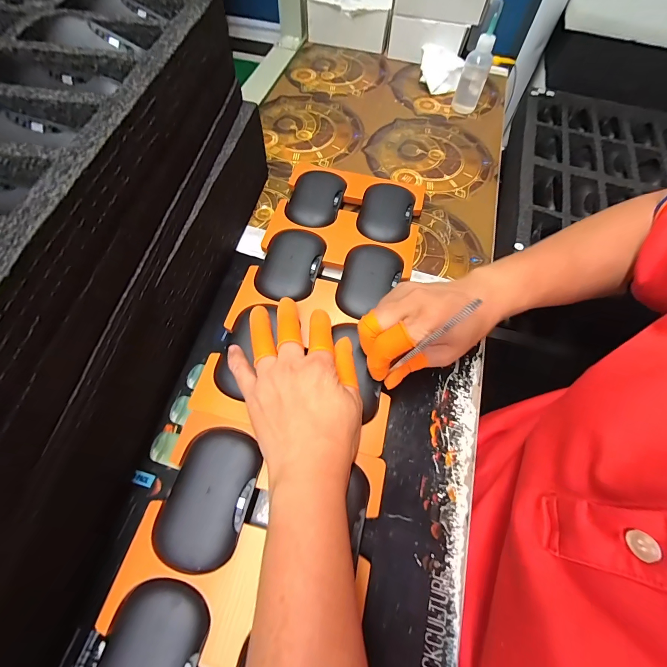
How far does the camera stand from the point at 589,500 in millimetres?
161

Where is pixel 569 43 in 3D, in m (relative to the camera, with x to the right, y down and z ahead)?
(0.380, -0.467, 0.518)

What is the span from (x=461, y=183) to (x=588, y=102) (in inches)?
14.70

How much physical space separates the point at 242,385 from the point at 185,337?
7.8 cm

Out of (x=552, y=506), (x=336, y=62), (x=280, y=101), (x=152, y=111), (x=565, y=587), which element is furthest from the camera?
(x=336, y=62)

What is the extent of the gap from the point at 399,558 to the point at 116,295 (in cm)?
25.4

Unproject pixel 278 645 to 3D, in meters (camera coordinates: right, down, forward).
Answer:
(-0.025, 0.142, 0.146)

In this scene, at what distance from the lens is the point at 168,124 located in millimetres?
215

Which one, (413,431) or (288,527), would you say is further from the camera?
(413,431)

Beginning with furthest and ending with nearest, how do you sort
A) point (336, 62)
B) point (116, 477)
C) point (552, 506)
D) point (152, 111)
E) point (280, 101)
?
point (336, 62)
point (280, 101)
point (116, 477)
point (152, 111)
point (552, 506)

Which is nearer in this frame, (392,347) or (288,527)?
(288,527)

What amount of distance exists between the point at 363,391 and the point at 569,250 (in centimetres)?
22.0

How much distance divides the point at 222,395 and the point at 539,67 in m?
0.79

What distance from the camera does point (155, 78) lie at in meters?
0.20

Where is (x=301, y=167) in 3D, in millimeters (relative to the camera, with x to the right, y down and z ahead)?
(-38, -195, 380)

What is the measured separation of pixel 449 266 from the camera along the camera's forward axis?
345mm

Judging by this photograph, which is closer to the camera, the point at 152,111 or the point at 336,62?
the point at 152,111

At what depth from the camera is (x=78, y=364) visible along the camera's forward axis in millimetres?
169

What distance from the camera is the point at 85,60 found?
0.701 ft

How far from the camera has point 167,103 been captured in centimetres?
21.2

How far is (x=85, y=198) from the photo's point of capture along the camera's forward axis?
16.0 centimetres

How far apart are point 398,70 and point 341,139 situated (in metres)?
0.22

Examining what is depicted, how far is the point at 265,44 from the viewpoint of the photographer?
0.65 m
